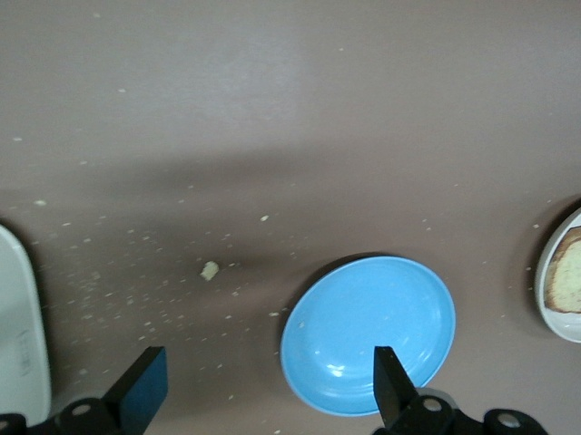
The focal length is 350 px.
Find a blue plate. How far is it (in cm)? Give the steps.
Position in the image: (376, 301)
Opposite edges: (286, 378), (447, 291)
Size in pixels = sqrt((447 - 286)^2 + (378 - 291)^2) = 183 px
Physical size ≈ 19.7 cm
Distance from the camera = focal length * physical size / size in pixels = 350 * 19.7 / 183 = 37.7 cm
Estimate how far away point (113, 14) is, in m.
0.278
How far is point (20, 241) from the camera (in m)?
0.309
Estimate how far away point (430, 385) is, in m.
0.446
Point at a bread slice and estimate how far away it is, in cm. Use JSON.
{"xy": [564, 272], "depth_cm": 40.2}
